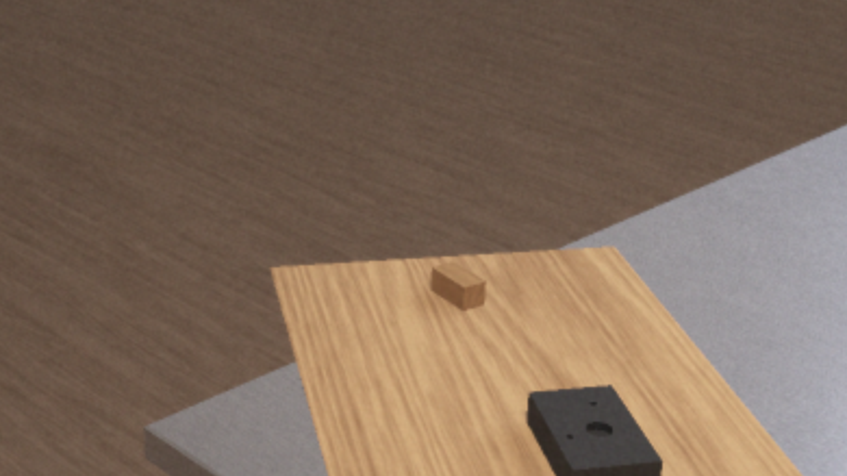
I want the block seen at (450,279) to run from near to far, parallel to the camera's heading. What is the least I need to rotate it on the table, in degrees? 37
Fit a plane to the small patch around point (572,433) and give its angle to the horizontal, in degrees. 0
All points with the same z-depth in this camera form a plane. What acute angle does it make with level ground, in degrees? 66
